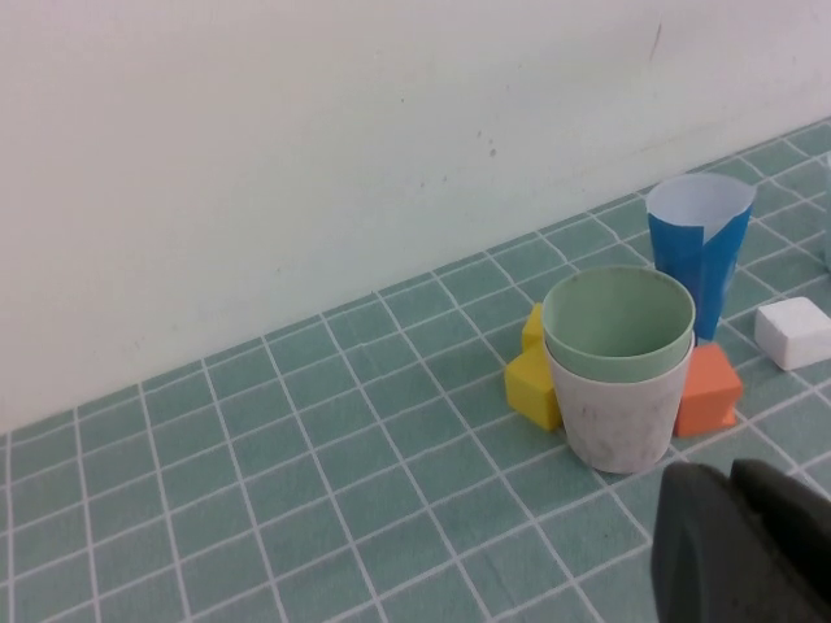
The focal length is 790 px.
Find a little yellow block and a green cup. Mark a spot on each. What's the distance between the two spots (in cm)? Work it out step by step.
Little yellow block: pixel (529, 386), depth: about 49.9 cm
Green cup: pixel (616, 321), depth: about 46.9 cm
Offset in the image plane: about 6.3 cm
Depth offset = 49.9 - 46.9 = 3.0 cm
Total distance = sqrt(offset in the image plane^2 + depth offset^2) = sqrt(6.3^2 + 3.0^2) = 7.0 cm
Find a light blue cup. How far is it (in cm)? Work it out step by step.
Pixel: (696, 210)
Edges: (651, 239), (736, 264)
Span in the image = sqrt((736 - 651)^2 + (264 - 239)^2) = 89 px
True span: about 5.5 cm
Depth = focal length * true span / span in the image = 790 * 5.5 / 89 = 48.8 cm
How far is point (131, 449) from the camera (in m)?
0.57
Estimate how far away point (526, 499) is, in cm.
47.2
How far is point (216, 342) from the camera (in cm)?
63.9
